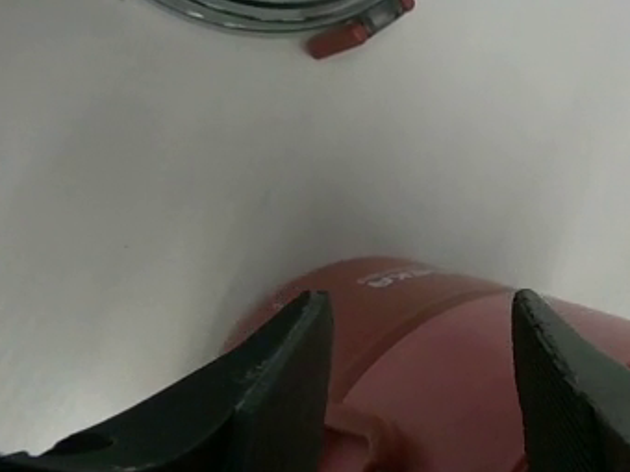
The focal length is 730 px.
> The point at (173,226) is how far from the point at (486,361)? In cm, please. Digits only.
13.8
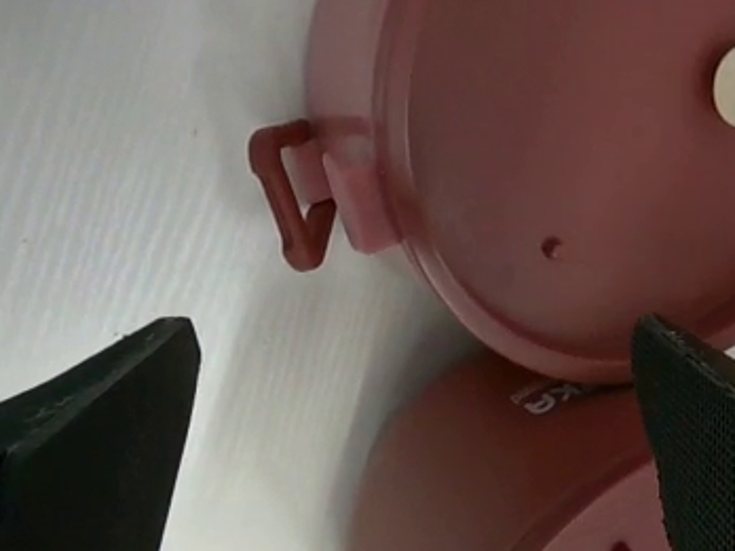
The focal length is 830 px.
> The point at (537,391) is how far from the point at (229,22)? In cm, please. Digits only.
13.1
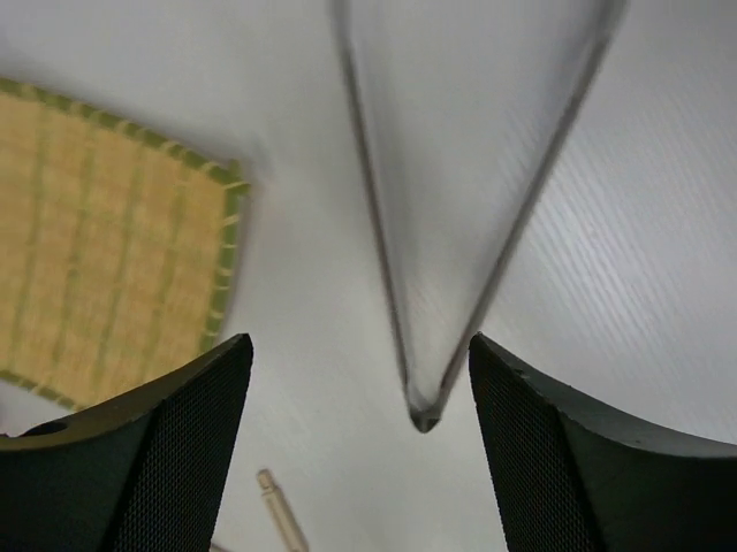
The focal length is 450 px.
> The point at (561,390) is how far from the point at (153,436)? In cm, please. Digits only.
8.5
